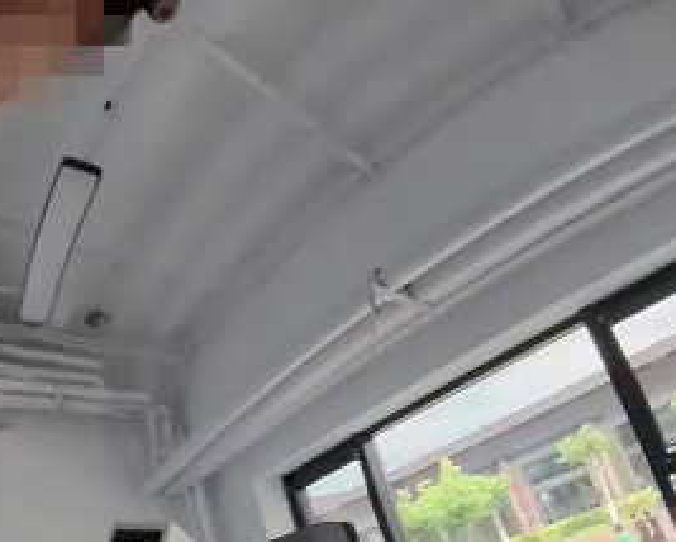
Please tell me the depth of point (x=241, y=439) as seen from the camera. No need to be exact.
97 inches
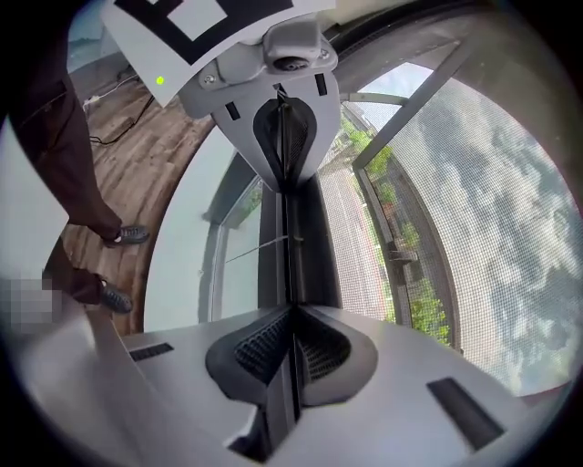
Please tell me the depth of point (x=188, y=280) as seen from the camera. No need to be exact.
26 inches
